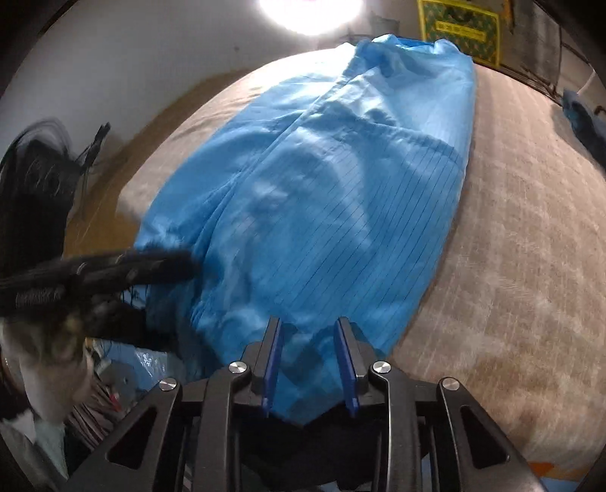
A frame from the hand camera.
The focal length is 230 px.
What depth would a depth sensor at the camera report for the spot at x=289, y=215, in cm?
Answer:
14.8
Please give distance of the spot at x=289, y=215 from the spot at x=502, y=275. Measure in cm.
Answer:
14.5
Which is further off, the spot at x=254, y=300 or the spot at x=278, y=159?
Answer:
spot at x=278, y=159
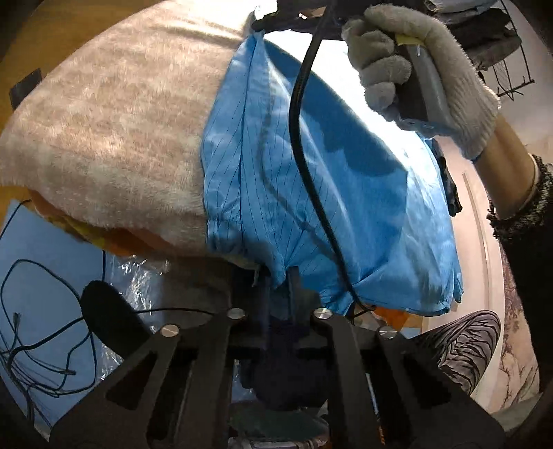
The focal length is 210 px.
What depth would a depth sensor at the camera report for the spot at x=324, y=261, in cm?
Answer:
15.4
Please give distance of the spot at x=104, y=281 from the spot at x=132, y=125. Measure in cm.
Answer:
32.6
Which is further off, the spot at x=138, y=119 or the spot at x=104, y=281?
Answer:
spot at x=104, y=281
